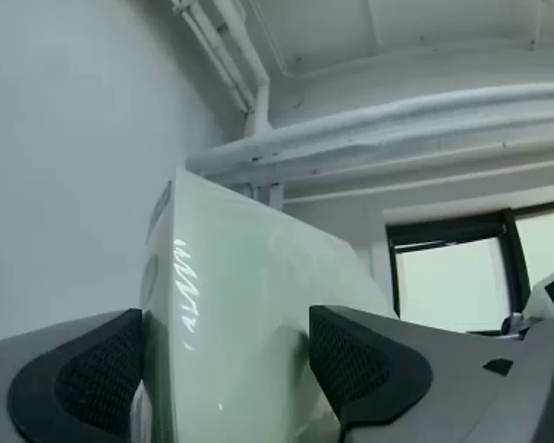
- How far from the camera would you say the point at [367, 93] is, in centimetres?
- 146.1 cm.
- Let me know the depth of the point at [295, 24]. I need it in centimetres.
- 134.5 cm.
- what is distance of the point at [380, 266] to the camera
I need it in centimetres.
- 117.7 cm.
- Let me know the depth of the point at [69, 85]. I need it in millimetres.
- 539 mm.
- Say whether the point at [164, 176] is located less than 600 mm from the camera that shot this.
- No.
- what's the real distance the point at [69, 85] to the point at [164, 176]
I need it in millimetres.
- 656 mm.
